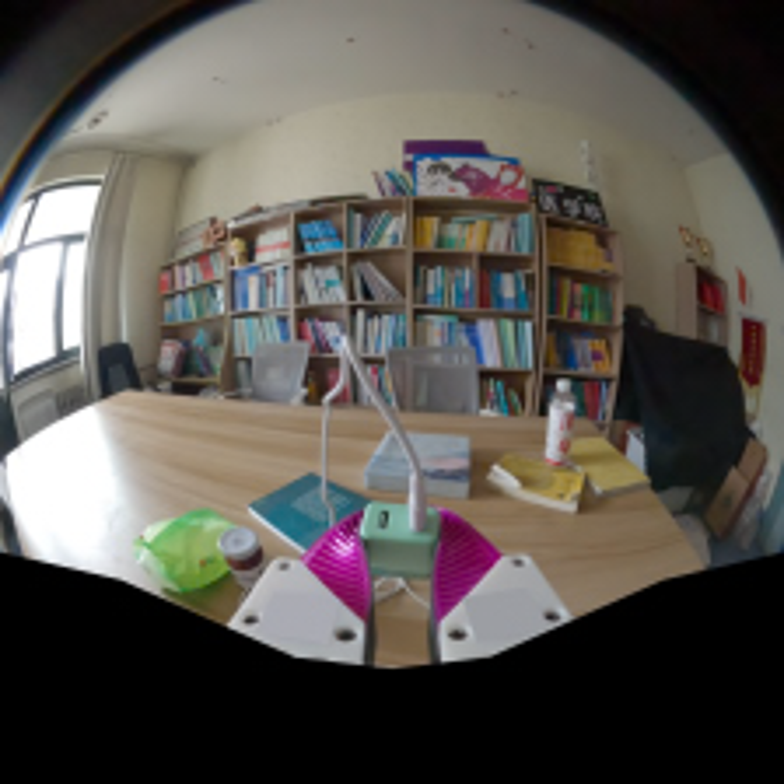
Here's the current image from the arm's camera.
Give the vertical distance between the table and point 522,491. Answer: around 0.6 inches
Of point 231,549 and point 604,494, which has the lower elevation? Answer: point 604,494
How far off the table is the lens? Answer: around 14.3 inches
